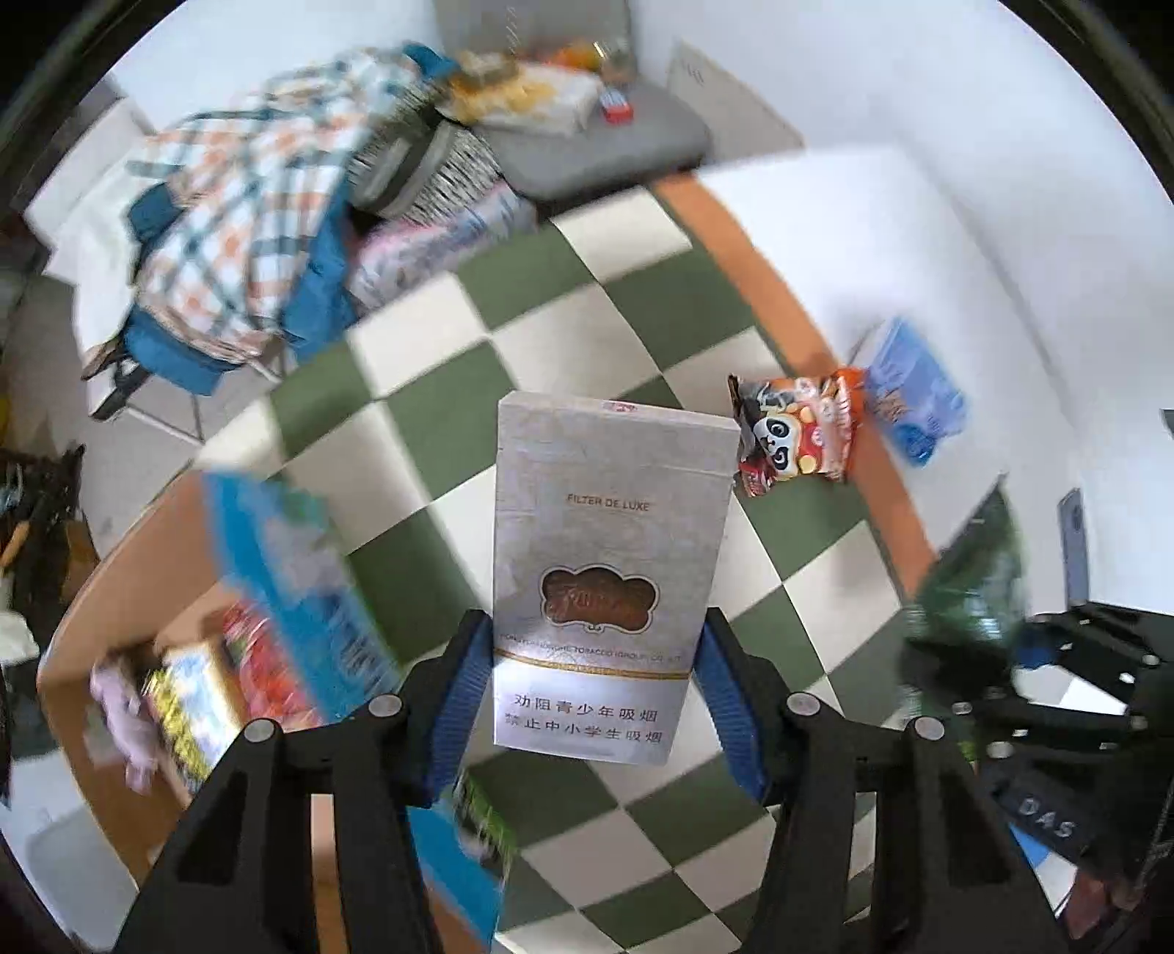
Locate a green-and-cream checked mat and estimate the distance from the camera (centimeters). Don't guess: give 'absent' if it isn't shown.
558,286, 25.6cm
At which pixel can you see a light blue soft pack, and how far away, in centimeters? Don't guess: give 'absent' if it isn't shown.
913,396, 22.8cm
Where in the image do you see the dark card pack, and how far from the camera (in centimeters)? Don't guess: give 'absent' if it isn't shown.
absent
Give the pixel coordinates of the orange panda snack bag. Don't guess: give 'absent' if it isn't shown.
796,433
